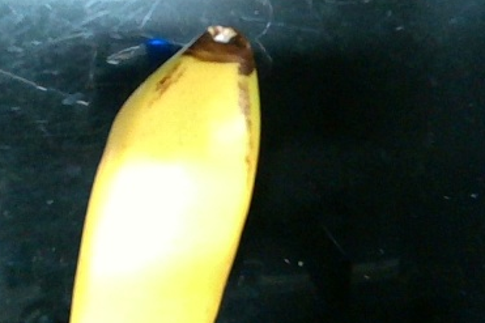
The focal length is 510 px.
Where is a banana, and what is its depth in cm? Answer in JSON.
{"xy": [169, 229], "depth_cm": 10.6}
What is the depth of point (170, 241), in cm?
10.7
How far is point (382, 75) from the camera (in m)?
0.145
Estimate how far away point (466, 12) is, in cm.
14.4
